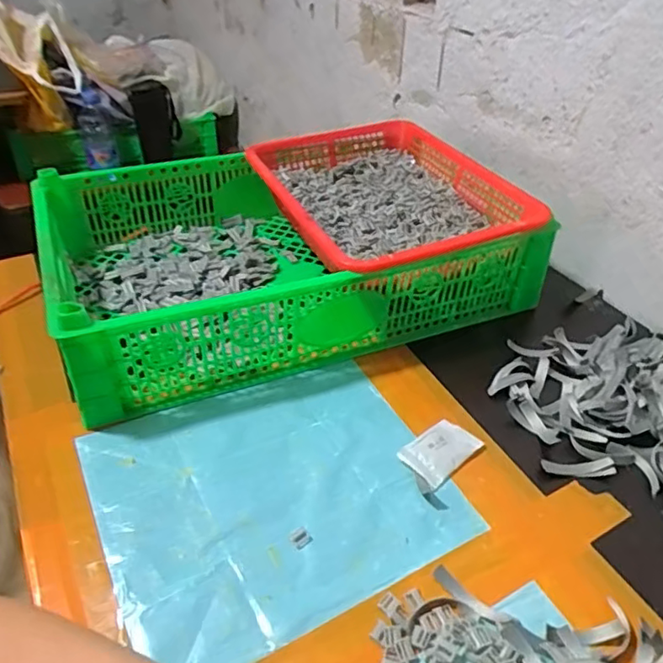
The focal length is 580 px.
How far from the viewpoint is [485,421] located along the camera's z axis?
1.654 feet

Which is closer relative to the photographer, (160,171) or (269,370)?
(269,370)

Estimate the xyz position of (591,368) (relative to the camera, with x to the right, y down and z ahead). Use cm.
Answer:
(24.0, 3.5, 53.7)

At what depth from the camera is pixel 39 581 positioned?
1.209ft

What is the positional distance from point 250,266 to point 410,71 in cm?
43.4

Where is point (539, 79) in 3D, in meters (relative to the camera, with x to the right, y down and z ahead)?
(0.236, -0.286, 0.659)

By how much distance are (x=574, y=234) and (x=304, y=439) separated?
413 millimetres

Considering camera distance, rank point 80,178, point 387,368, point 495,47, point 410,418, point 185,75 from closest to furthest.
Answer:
point 410,418 < point 387,368 < point 80,178 < point 495,47 < point 185,75

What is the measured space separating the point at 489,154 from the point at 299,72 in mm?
580

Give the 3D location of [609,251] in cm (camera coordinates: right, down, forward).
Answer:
(30.3, -8.7, 63.2)

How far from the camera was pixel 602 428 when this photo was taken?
0.487 m

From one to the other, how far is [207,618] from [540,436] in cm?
29.4

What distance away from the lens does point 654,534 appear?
16.37 inches

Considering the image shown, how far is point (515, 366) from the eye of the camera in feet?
1.771

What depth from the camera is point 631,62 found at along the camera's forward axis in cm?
55.6

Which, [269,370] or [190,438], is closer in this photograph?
[190,438]

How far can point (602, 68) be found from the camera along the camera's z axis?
58.3 cm

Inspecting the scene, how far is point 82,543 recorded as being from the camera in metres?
0.389

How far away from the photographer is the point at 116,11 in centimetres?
158.3

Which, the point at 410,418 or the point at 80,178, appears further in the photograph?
the point at 80,178

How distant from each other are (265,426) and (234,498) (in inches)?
2.89

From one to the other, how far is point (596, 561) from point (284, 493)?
221 millimetres

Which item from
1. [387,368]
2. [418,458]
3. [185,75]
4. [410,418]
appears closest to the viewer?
[418,458]
